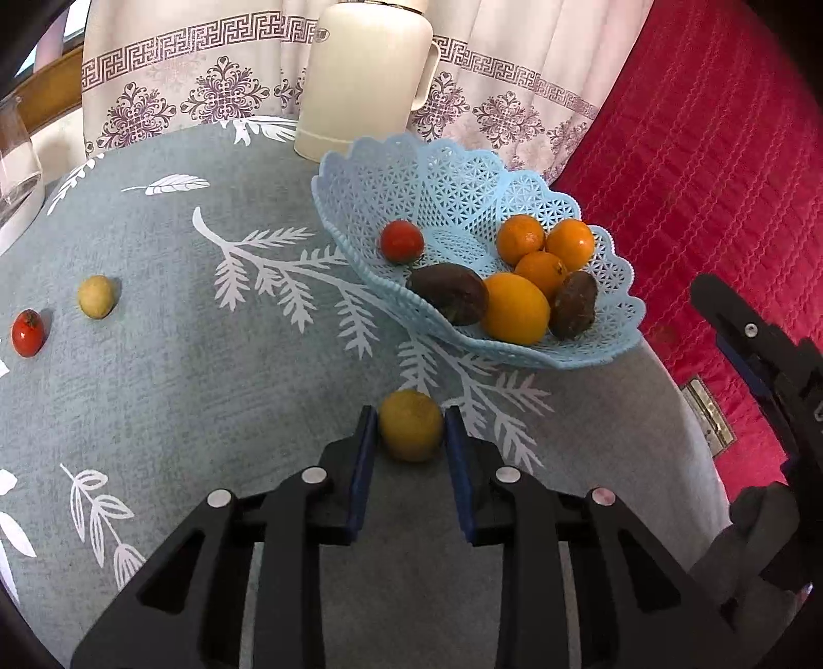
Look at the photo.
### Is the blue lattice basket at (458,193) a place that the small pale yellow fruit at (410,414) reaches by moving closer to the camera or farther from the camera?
Farther.

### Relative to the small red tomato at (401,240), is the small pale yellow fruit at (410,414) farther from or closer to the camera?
Closer.

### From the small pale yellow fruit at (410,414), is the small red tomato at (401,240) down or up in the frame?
Up.

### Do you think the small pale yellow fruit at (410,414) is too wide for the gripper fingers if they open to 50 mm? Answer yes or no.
No.

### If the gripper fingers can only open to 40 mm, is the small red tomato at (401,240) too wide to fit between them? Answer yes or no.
No.

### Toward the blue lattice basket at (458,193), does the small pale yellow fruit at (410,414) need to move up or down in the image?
Up.

